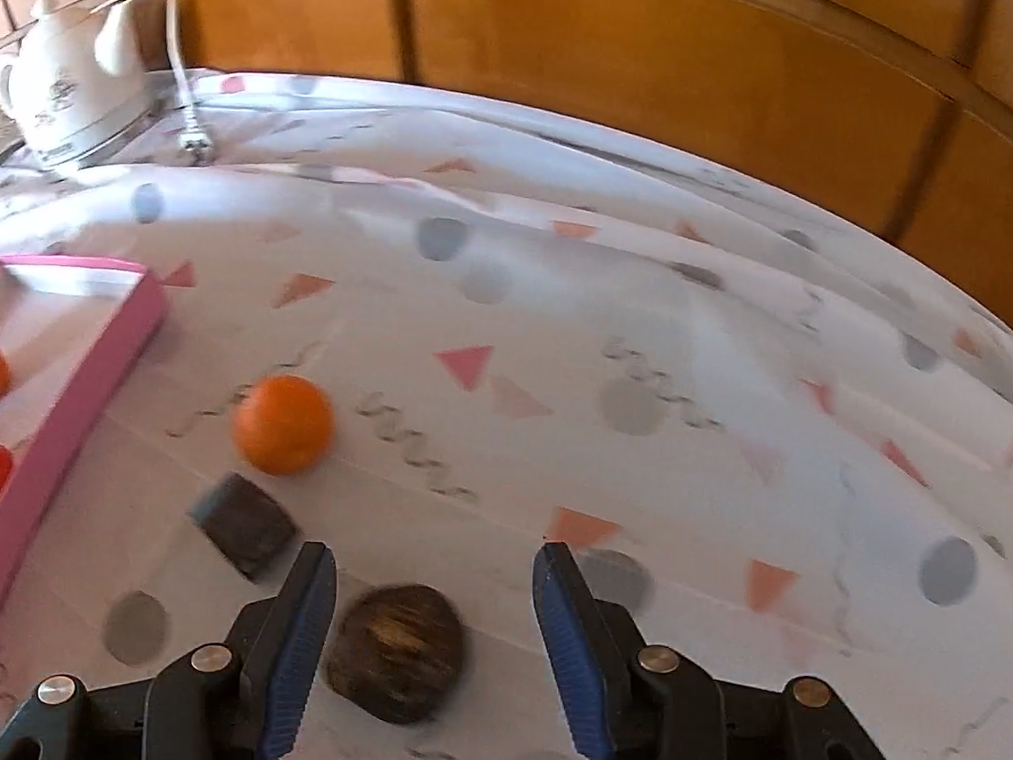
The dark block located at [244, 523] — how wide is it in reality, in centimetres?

3.5

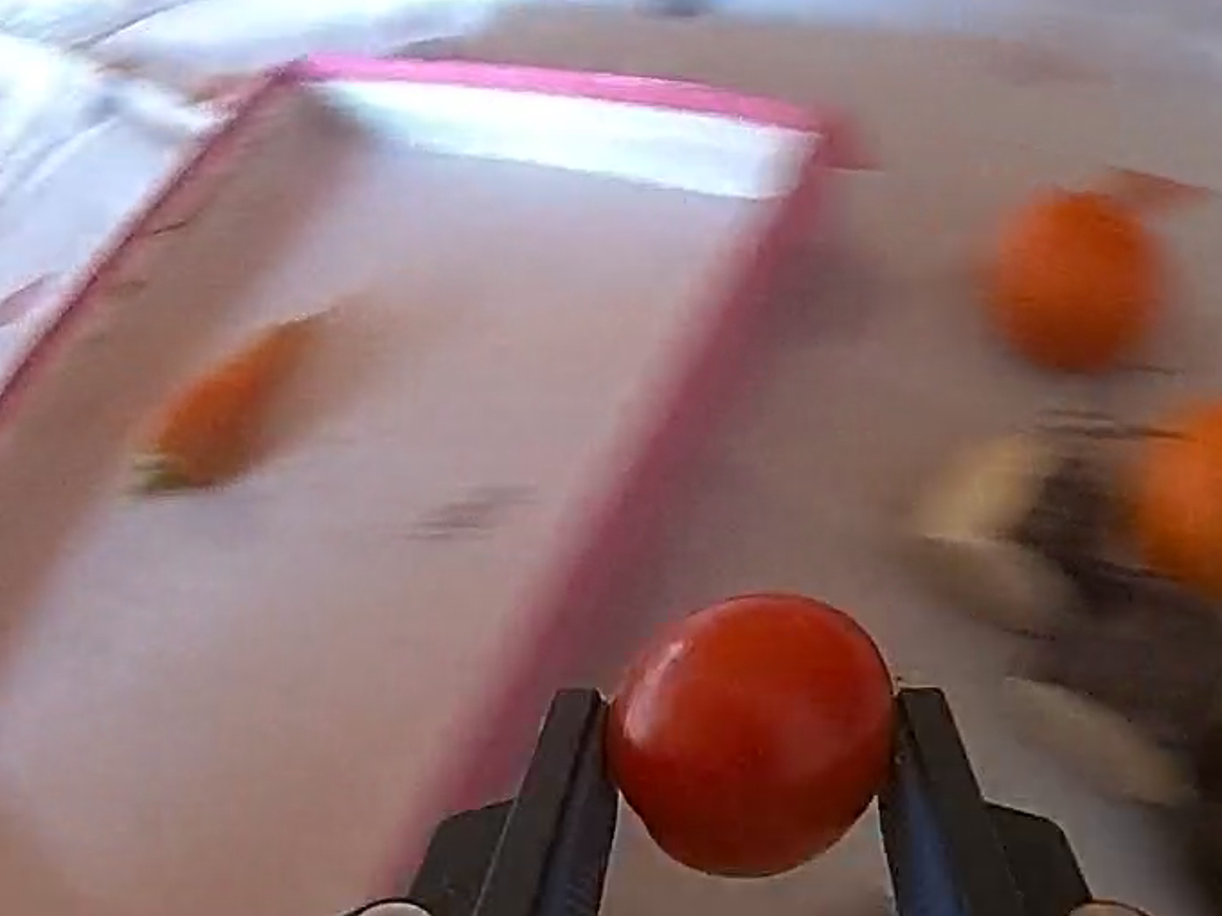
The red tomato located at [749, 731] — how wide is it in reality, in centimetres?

3.0

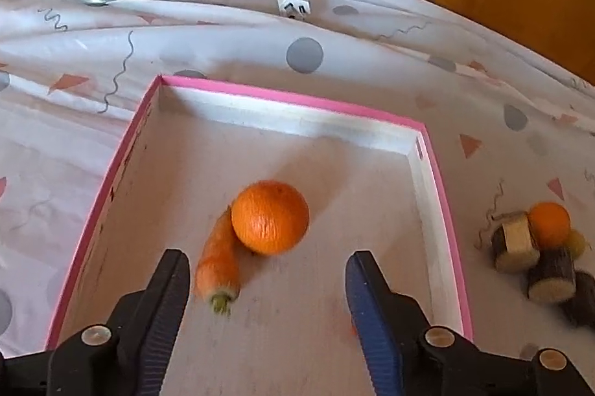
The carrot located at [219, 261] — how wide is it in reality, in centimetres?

2.0

